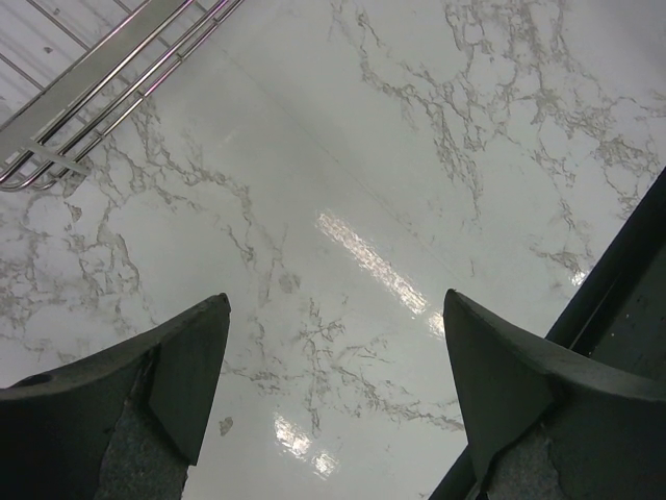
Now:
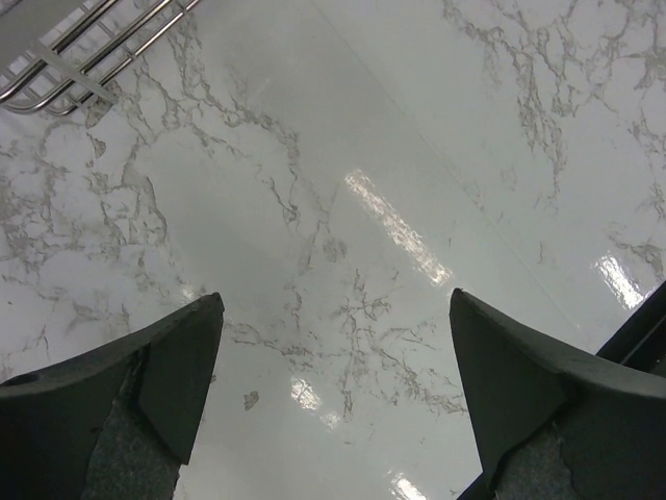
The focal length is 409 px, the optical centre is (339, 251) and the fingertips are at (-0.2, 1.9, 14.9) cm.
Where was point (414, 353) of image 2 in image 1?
[370, 368]
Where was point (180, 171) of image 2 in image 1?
[148, 227]
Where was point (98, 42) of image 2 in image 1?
[74, 129]
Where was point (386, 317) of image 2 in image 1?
[341, 337]
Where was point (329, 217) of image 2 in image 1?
[282, 254]
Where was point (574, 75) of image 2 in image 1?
[479, 117]
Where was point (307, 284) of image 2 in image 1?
[268, 315]
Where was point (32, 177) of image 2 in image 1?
[17, 244]
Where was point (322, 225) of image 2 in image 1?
[276, 262]
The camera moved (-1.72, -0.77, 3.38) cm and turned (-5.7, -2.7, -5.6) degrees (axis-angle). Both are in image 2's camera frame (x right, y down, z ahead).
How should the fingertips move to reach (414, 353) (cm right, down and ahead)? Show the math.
Match in image 1: (370, 368)
Lens distortion: small
Corrected for the turn = (370, 368) rotated by (5.7, 2.7, 5.6) degrees = (379, 329)
Shift in x = 379 − 414 = -35 px
Pixels from centre = 379 − 339 = 40 px
Depth = (focal length × move right − pixels from centre × move ahead) / shift = (409 × (-1.72) − 40 × 3.38) / (-35) = (-703.48 − 135.2) / (-35) = -838.68 / (-35) = 24.0 cm
Right of the camera = (x − centre x) × depth / focal length = (414 − 339) × 24.0 / 409 = 4.4 cm
Down from the camera = (y − centre y) × depth / focal length = (353 − 251) × 24.0 / 409 = 6.0 cm
Offset = (right, down, depth) − fingertips = (4.4, 6.0, 24.0) − (-0.2, 1.9, 14.9) = (4.6, 4.1, 9.1) cm
Would the fingertips close on that exact spot? no
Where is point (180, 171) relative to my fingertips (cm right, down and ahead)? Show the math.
Match in image 1: (148, 227)
Lens distortion: small
Corrected for the turn = (148, 227) rotated by (5.7, 2.7, 5.6) degrees = (174, 169)
Shift in x = 174 − 180 = -6 px, too small to triangulate
Depth by eye ≈ 20.4 cm
Right of the camera = (x − centre x) × depth / focal length = (180 − 339) × 20.4 / 409 = -7.9 cm
Down from the camera = (y − centre y) × depth / focal length = (171 − 251) × 20.4 / 409 = -4.0 cm
Offset = (right, down, depth) − fingertips = (-7.9, -4.0, 20.4) − (-0.2, 1.9, 14.9) = (-7.7, -5.9, 5.5) cm
Would the fingertips close on that exact spot? no
